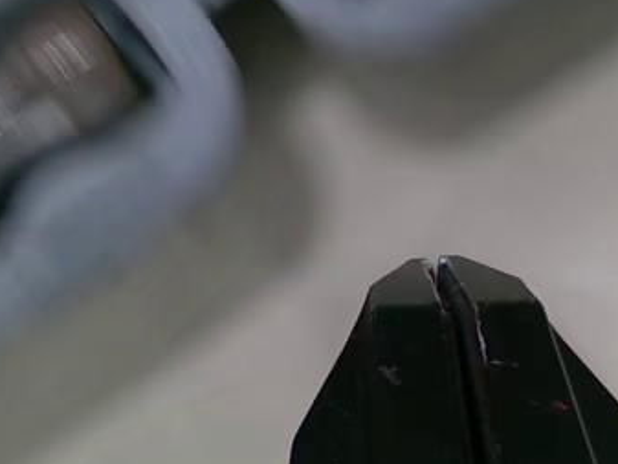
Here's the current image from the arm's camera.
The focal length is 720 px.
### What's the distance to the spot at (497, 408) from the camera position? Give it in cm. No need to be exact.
Close to 6cm.

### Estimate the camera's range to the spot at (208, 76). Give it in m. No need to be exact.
Its depth is about 0.09m.

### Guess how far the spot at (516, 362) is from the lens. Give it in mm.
The spot at (516, 362) sits about 67mm away.

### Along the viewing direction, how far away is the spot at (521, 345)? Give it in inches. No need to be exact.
Maybe 3in.

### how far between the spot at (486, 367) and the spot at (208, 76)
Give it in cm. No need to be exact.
5cm

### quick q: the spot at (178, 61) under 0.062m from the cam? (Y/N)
N

